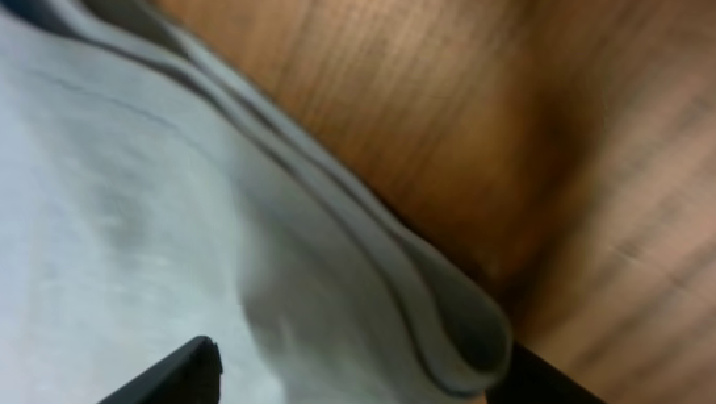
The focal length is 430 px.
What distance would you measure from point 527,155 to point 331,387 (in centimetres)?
7.8

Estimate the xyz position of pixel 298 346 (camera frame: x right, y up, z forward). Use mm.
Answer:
(-15, -37, 110)

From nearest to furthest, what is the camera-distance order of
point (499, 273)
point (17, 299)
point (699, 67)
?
1. point (699, 67)
2. point (499, 273)
3. point (17, 299)

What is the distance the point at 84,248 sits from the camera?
11.7 centimetres

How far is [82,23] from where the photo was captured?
0.279 feet

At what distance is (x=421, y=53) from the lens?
0.072 m

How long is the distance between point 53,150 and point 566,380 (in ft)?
0.400

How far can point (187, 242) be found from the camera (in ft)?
0.347

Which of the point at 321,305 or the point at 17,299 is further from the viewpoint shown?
the point at 17,299

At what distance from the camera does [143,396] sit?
0.064m

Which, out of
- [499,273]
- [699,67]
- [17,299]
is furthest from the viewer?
[17,299]

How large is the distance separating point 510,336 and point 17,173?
0.128 meters

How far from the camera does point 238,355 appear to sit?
11.8cm

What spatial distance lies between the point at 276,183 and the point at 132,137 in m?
0.036

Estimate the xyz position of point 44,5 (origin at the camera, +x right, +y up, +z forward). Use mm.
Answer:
(-64, 40, 85)

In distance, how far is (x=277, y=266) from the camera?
10.0 centimetres

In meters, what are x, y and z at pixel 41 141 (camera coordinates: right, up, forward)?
(-0.077, 0.015, 0.102)

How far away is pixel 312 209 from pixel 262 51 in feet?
0.108

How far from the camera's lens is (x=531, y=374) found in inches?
2.90

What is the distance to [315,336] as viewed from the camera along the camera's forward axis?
106 millimetres

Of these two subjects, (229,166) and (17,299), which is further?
(17,299)

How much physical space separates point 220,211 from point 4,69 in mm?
59
